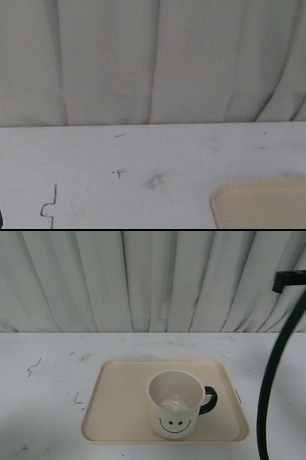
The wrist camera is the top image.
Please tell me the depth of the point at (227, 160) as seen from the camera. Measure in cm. 54.5 cm.
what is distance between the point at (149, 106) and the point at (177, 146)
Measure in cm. 7.1 cm.
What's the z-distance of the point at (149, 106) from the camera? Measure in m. 0.588 m.
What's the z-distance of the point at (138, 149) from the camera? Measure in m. 0.553 m.
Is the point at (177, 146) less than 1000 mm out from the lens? Yes.
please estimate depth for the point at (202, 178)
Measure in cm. 50.9 cm.
